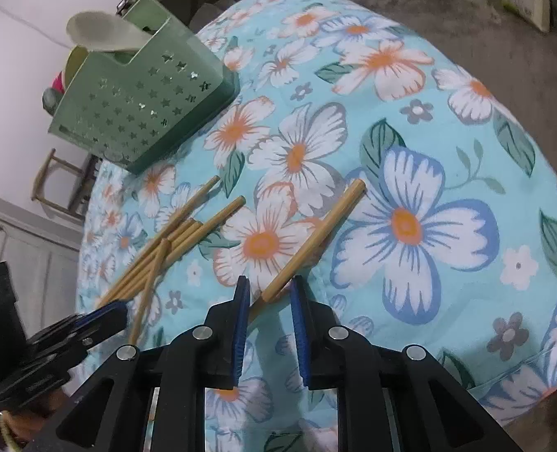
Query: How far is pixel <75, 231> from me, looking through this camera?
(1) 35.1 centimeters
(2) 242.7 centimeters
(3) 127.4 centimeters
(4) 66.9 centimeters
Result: 3
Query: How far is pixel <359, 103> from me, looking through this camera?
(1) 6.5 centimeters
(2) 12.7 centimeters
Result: 2
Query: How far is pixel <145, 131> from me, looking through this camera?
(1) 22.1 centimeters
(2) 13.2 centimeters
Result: 1
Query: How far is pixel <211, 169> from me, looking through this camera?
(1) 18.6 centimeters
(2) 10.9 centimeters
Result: 1
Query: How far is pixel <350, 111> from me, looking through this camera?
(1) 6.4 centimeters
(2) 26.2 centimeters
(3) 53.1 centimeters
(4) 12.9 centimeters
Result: 4
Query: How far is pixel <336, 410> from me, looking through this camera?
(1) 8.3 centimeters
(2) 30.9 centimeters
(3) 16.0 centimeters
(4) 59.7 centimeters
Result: 1
